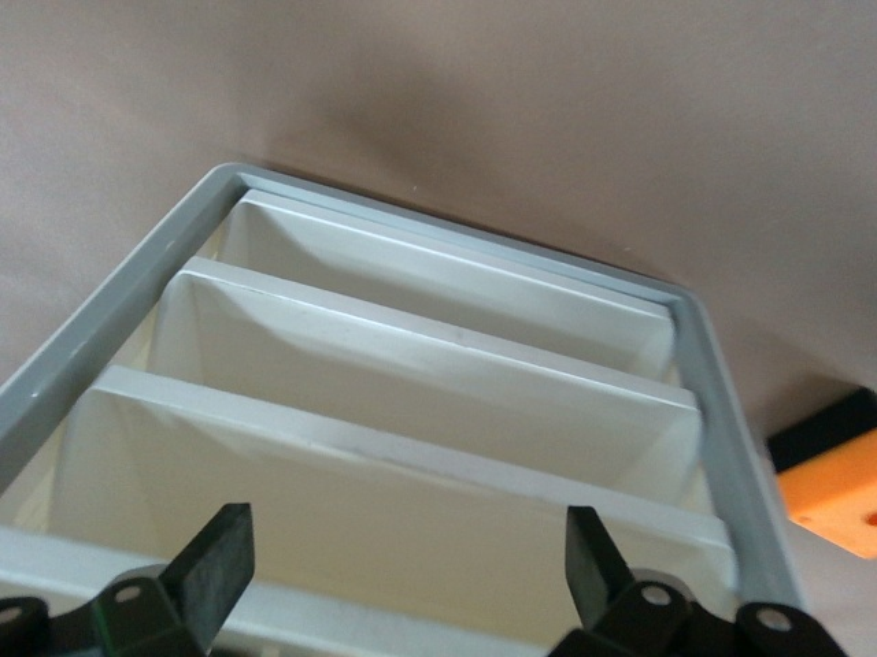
Counting only the direction the gripper points, the uppermost drawer seen at 410,534 is ahead of the jaw tips by 50 millimetres.
